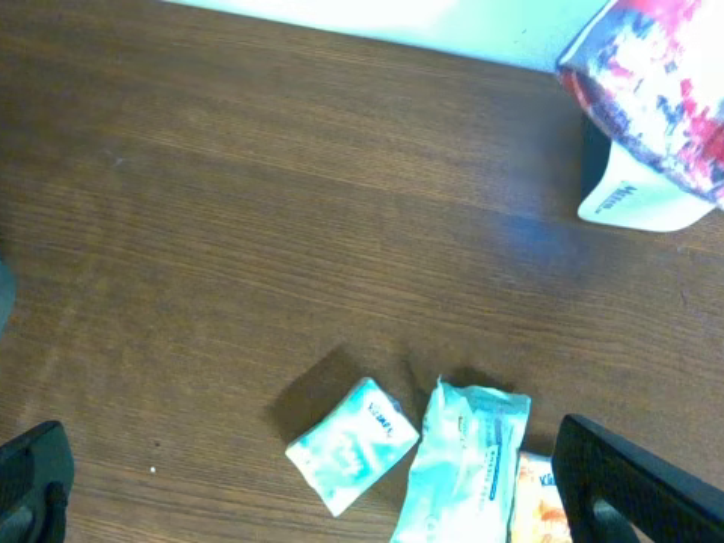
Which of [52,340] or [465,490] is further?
[52,340]

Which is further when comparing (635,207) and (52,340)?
(635,207)

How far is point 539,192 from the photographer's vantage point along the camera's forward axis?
425mm

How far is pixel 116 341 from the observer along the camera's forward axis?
0.346 meters

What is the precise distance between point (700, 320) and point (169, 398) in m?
0.411

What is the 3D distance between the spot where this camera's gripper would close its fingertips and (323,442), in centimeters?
23.3

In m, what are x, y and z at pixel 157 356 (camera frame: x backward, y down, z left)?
(-0.346, 0.063, 0.150)

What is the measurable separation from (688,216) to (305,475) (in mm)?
344

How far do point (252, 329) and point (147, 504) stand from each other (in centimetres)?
13.8

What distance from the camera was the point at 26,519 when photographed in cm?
7.8

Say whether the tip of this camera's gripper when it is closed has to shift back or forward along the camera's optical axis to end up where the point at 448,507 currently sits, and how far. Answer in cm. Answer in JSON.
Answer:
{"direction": "forward", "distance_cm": 21.3}

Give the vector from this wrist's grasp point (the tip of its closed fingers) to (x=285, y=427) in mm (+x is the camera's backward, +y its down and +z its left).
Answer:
(-249, 77, 44)

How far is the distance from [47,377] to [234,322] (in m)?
0.140

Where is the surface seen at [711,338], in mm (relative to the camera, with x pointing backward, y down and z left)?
(-404, 52, -270)

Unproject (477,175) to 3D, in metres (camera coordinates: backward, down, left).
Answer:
(-0.423, -0.081, -0.096)

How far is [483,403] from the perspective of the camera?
336 millimetres

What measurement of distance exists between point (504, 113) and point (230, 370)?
1.050ft

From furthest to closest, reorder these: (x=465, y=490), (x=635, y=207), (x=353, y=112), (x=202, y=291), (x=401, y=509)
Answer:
(x=353, y=112) → (x=635, y=207) → (x=202, y=291) → (x=401, y=509) → (x=465, y=490)

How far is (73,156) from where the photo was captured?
385 mm

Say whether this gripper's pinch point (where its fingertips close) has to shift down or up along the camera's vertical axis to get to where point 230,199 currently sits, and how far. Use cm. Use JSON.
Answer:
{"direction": "up", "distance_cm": 9.2}

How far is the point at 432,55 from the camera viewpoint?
0.456 m

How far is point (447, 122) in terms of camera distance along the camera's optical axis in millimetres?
435

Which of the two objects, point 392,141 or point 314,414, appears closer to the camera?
point 314,414

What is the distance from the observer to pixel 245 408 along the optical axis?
13.53 inches

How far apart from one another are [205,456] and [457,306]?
0.705 feet

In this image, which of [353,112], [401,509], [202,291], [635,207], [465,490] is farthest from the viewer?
[353,112]

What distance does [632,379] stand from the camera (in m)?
0.386
